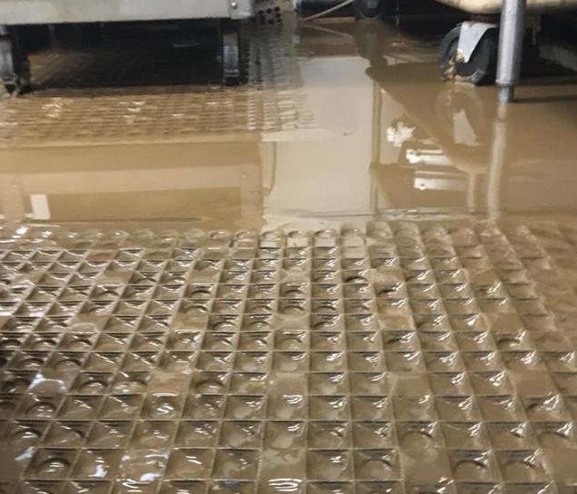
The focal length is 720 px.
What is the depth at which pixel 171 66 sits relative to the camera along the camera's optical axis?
9.13ft

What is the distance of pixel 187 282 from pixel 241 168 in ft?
1.77

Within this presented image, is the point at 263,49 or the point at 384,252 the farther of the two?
the point at 263,49

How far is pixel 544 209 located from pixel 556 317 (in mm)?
396

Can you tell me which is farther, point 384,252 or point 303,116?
point 303,116

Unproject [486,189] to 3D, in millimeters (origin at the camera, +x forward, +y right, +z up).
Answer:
(1469, 400, 117)

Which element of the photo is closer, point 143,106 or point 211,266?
point 211,266

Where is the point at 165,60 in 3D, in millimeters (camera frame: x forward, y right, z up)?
(2902, -496, 748)

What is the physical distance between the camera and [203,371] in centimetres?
91

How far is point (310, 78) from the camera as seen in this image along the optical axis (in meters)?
2.55

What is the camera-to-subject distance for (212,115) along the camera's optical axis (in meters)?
2.04

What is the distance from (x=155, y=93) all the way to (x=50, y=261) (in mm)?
1242

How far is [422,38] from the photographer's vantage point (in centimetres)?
339

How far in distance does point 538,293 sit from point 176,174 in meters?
0.84

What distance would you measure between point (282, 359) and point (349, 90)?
5.13 feet

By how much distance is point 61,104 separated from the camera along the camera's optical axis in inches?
88.3

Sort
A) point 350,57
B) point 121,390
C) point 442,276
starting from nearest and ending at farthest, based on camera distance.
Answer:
point 121,390 → point 442,276 → point 350,57

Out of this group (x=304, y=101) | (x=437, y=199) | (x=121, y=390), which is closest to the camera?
(x=121, y=390)

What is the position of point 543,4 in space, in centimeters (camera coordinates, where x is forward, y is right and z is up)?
(210, 74, 70)

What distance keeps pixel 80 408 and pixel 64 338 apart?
172mm

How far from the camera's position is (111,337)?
3.25 feet

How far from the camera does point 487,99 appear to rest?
2142 millimetres

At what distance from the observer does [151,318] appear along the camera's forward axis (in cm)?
104
